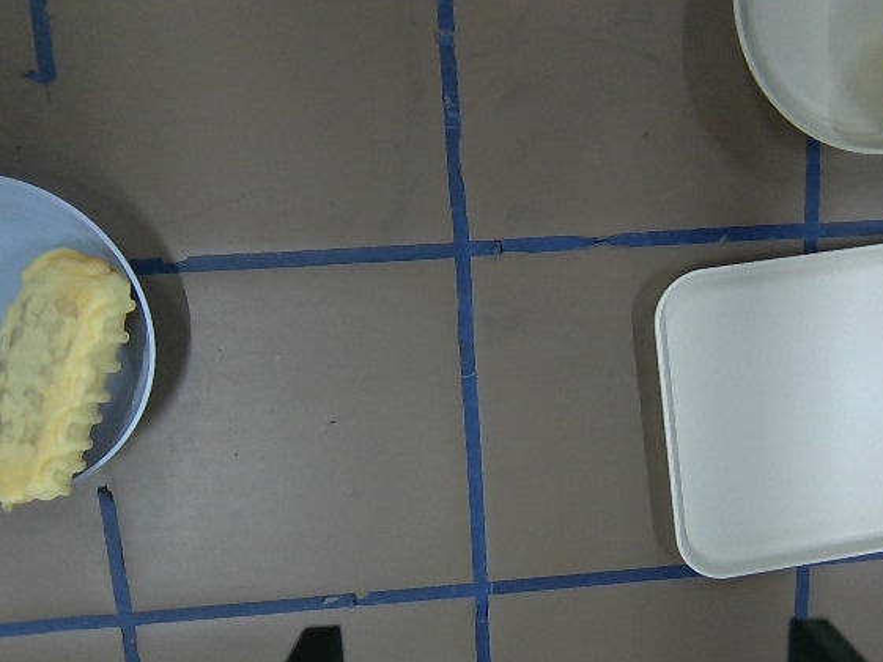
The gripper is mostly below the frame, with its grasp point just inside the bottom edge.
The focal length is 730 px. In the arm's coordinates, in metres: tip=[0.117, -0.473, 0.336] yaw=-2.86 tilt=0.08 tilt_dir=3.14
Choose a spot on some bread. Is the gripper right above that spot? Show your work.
Bread: pixel (55, 376)
Going straight down, the gripper lands at: (490, 404)
Gap right in the image ≈ -0.254 m
Gap up in the image ≈ 0.033 m
Image right, in the arm's axes = (cos(yaw), sin(yaw)) = (cos(-2.86), sin(-2.86)) = (-0.961, -0.278)
Image up, in the arm's axes = (-sin(yaw), cos(yaw)) = (0.278, -0.961)
Move = gap right × image right + gap up × image up = -0.254 × (-0.961, -0.278) + 0.033 × (0.278, -0.961) = (0.253, 0.039) m
New position = tip + move = (0.117, -0.473) + (0.253, 0.039) = (0.370, -0.434) m
Length of the move = √(0.253² + 0.039²) = 0.256 m
Lined up (within 0.02 m)? 0.256 ≥ 0.02, so no
